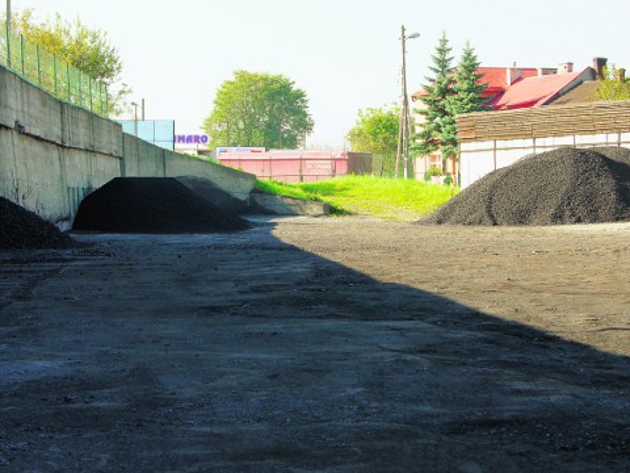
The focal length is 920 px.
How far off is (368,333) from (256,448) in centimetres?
349

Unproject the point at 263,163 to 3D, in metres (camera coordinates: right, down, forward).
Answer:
(-4.48, -6.28, 79.09)

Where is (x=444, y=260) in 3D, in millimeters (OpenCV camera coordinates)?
(2105, 396, 15020)

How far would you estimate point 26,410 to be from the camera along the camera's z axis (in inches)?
183

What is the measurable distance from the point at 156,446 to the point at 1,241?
44.7ft

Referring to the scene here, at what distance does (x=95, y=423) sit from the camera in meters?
4.38

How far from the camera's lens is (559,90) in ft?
216

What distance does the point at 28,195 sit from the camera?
67.0 ft

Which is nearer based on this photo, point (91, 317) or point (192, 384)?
point (192, 384)

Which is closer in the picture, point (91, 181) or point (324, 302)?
point (324, 302)

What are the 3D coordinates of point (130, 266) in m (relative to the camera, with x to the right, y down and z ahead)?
(-2.82, 0.45, 13.98)

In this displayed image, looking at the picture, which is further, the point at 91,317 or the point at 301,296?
the point at 301,296

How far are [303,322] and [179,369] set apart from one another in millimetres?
2405

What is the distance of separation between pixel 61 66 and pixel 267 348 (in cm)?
2124

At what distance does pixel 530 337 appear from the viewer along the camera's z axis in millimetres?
7255

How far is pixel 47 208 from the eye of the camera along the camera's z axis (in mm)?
22523

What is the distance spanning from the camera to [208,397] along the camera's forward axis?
498 cm

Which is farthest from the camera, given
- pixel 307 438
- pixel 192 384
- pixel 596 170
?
pixel 596 170

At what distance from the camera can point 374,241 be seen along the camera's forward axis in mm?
20938

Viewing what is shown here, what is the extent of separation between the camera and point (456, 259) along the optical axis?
1524 cm

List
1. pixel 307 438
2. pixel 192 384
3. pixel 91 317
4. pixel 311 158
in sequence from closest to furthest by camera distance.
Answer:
pixel 307 438 → pixel 192 384 → pixel 91 317 → pixel 311 158

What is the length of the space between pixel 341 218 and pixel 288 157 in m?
41.6

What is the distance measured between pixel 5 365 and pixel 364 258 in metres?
10.3
